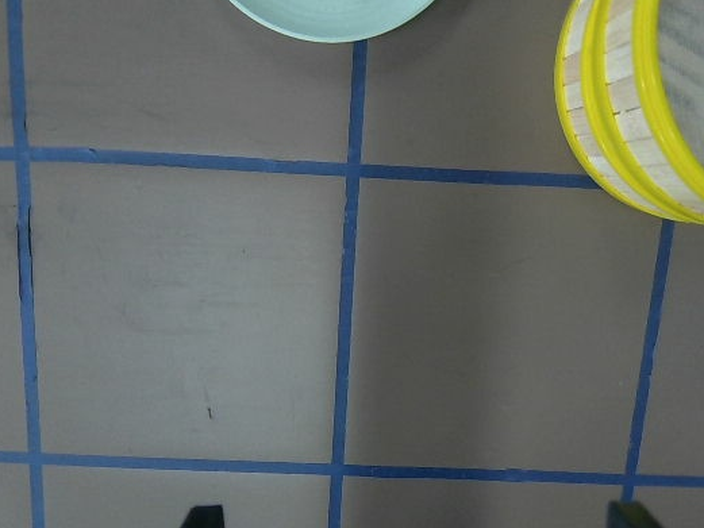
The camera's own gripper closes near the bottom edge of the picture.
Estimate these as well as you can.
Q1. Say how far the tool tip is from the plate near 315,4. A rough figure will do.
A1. about 37 centimetres

